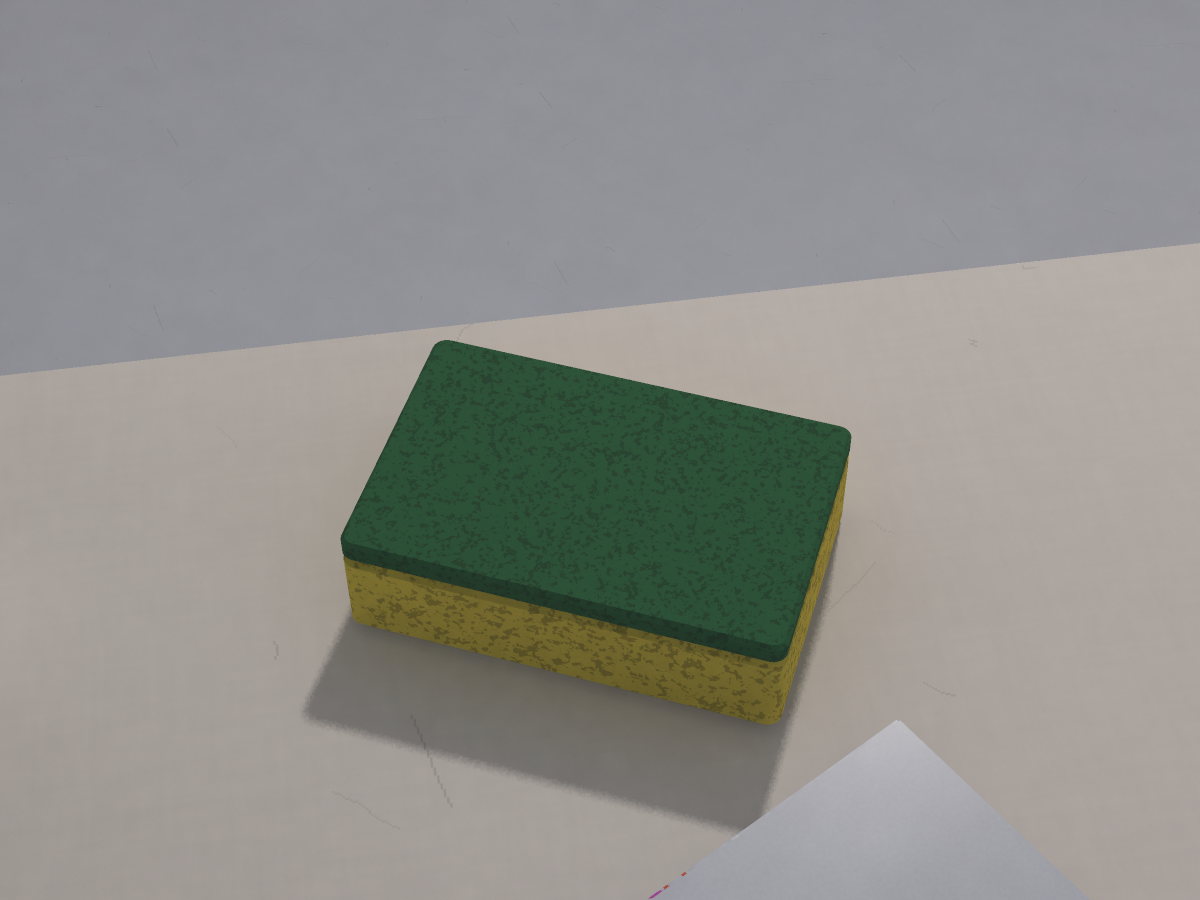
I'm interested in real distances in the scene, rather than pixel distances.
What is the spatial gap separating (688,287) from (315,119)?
33.3 centimetres

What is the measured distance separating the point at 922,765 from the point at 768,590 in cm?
5.1

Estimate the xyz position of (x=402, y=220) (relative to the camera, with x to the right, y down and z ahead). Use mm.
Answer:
(-143, -167, 1582)

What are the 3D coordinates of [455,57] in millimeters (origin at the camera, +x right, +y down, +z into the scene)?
(-113, -307, 1702)

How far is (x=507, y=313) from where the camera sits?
4.987ft

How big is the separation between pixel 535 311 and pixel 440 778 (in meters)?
1.045

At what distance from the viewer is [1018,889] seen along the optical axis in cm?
45.8

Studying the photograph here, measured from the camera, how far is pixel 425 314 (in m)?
1.520

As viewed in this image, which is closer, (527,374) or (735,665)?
(735,665)

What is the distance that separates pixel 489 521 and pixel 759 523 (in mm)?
62

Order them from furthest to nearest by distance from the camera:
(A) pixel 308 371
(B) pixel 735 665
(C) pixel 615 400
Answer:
(A) pixel 308 371 > (C) pixel 615 400 > (B) pixel 735 665

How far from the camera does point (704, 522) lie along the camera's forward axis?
497 millimetres

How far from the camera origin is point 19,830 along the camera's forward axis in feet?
1.581

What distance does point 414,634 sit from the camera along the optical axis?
51.2 centimetres

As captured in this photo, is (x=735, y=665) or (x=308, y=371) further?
(x=308, y=371)

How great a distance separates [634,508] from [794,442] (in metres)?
0.043

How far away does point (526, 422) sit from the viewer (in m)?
0.517

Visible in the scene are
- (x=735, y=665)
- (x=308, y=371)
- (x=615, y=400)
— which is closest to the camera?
(x=735, y=665)

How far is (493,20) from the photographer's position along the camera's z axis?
1.732 metres

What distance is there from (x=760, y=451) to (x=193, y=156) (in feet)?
3.903

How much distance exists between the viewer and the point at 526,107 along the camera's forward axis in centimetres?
166.3

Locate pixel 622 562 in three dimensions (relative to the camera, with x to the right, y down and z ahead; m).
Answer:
(0.005, 0.025, 0.490)

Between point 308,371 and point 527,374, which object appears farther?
point 308,371
